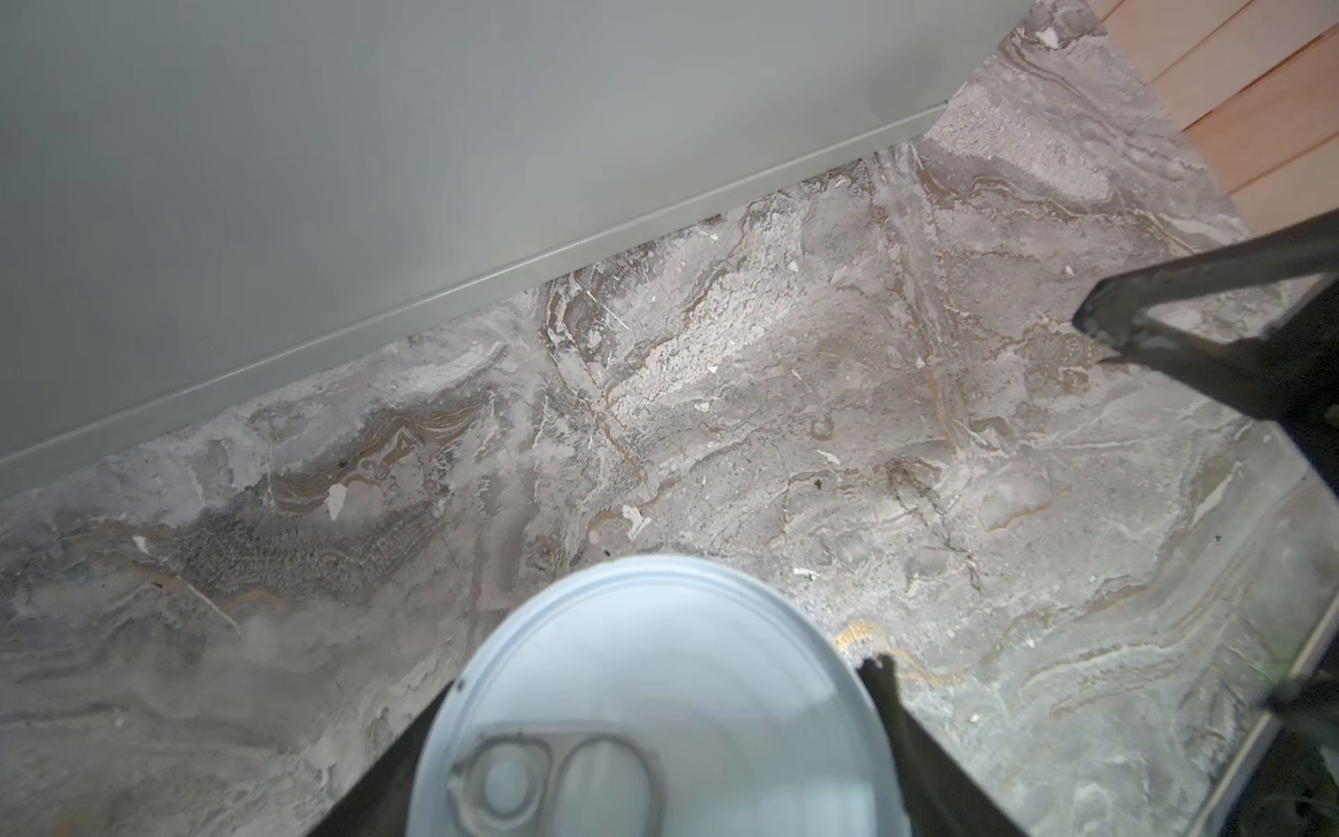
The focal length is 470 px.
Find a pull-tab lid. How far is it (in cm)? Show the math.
Location: (653, 707)
Endpoints: (447, 696), (867, 696)
Span in the image = 867 − 447 = 420 px
Actual span ≈ 6.7 cm
Distance = focal length × actual span ÷ span in the image = 470 × 6.7 ÷ 420 = 7.5 cm
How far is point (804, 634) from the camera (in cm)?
7.9
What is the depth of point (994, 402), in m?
0.26
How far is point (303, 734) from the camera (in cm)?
16.5
